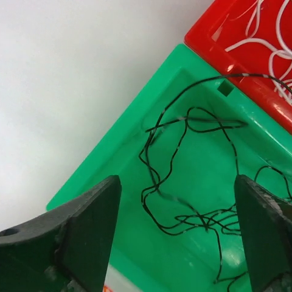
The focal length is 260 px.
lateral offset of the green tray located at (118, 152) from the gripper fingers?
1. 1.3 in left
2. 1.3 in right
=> 1.
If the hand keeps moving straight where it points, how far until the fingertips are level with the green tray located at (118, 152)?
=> 0.6 in.
